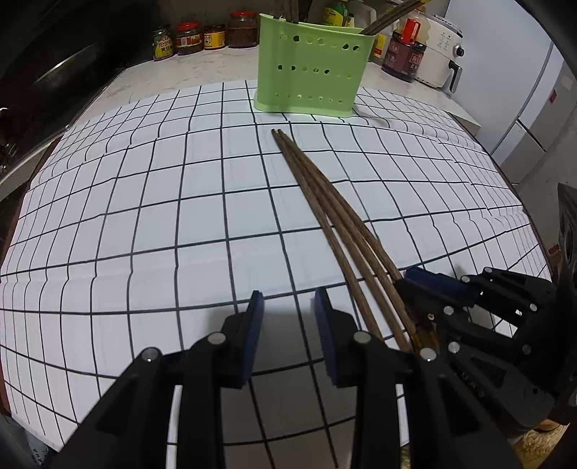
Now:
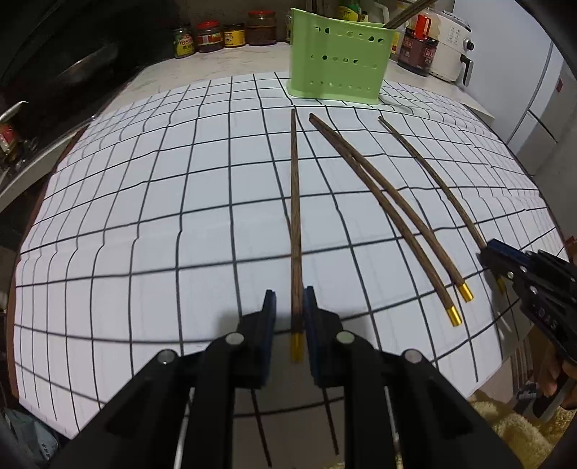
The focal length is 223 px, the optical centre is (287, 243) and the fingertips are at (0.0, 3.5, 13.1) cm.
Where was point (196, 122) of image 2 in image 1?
[154, 144]
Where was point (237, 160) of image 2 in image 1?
[193, 190]
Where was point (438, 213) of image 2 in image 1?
[403, 248]
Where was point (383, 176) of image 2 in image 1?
[350, 206]
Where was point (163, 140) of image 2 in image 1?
[122, 163]
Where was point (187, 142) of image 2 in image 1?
[144, 168]
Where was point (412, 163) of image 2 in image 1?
[379, 188]
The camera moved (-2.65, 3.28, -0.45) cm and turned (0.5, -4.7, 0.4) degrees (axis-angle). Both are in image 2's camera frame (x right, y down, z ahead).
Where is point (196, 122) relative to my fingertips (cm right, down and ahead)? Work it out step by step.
In image 1: (154, 144)
Lens distortion: too large to triangulate
Depth ~ 22.1 cm
Right of the camera ~ -11.0 cm
Down from the camera ~ -14.5 cm
From the fingertips = (right, down, depth) - fingertips = (-11.0, -14.5, 22.1) - (0.0, 3.5, 13.1) = (-11.0, -18.0, 9.0) cm
Between the fingers? no
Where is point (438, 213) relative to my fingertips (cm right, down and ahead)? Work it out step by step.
In image 1: (403, 248)
Lens distortion: too large to triangulate
Depth ~ 17.0 cm
Right of the camera ~ 13.9 cm
Down from the camera ~ -2.8 cm
From the fingertips = (right, down, depth) - fingertips = (13.9, -2.8, 17.0) - (0.0, 3.5, 13.1) = (13.9, -6.3, 3.9) cm
Between the fingers? no
